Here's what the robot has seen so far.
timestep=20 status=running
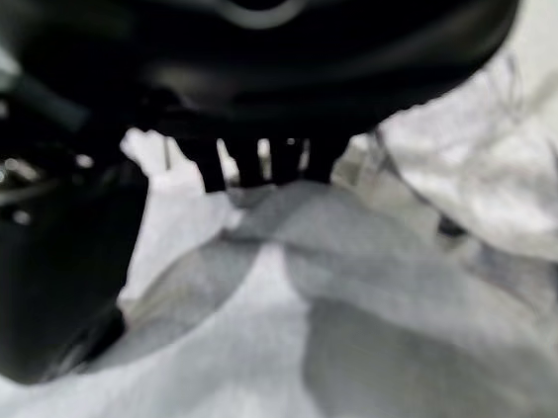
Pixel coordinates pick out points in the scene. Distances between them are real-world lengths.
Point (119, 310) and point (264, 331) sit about 37 millimetres from each other.
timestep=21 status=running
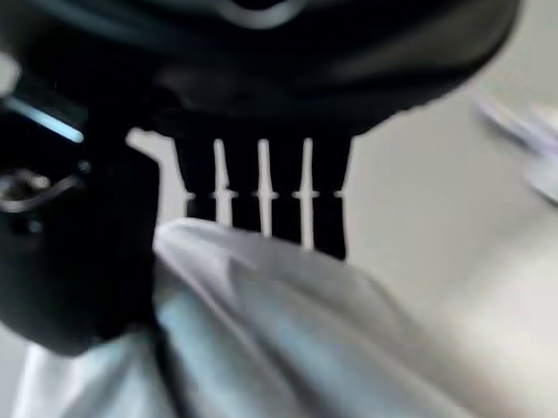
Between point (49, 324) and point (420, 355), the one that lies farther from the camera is point (420, 355).
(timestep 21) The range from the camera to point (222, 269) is 83 millimetres.
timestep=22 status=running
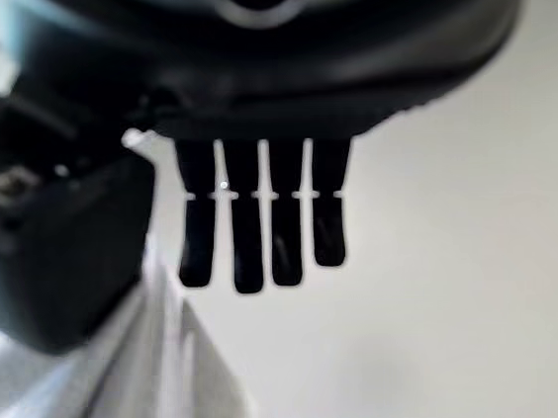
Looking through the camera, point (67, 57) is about 50 millimetres away.
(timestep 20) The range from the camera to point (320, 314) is 78 millimetres.
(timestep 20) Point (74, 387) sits 67 millimetres from the camera.
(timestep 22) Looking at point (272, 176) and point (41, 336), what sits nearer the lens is point (41, 336).
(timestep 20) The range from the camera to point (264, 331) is 74 millimetres.
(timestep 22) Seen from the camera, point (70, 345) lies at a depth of 65 millimetres.
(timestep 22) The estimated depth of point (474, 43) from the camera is 53 millimetres.
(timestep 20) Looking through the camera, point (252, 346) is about 71 millimetres away.
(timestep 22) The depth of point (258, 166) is 109 millimetres.
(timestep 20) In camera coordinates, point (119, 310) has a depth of 75 millimetres.
